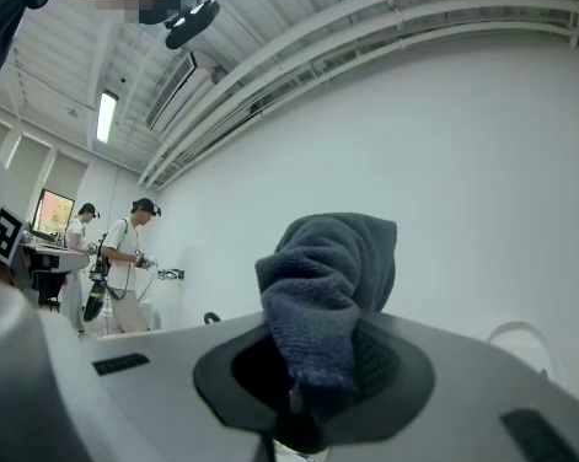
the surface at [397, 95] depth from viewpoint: 2.5 feet
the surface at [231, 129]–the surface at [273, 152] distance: 2.6 feet
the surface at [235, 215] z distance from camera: 4.6 feet
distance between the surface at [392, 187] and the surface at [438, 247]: 1.1 feet
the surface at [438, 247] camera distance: 1.8 feet
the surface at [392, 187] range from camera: 2.4 feet
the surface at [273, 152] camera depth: 4.3 feet
